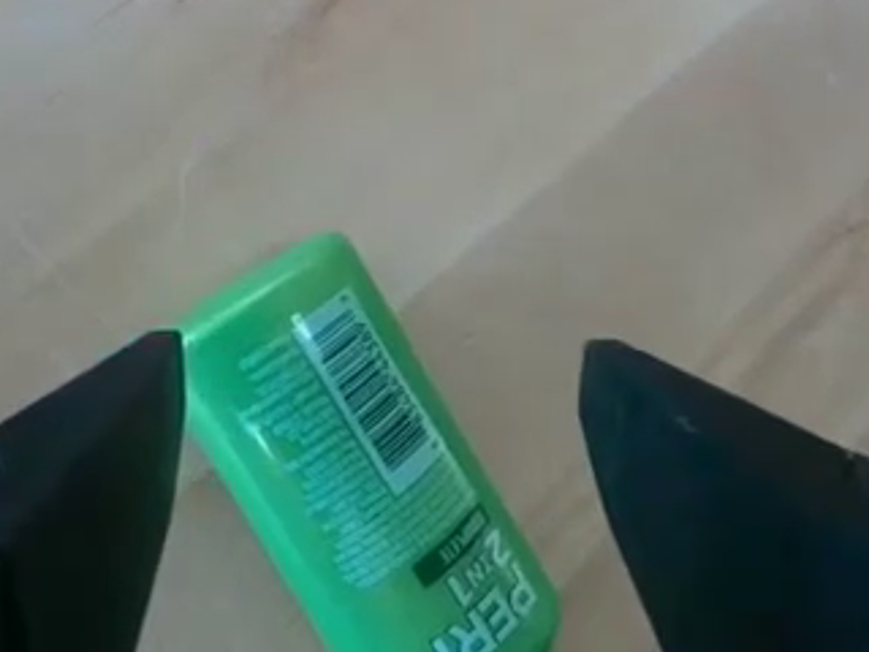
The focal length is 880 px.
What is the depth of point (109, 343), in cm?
15.1
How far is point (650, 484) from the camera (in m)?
0.088
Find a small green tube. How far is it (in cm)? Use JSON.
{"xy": [370, 476], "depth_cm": 13.6}
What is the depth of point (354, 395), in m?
0.136
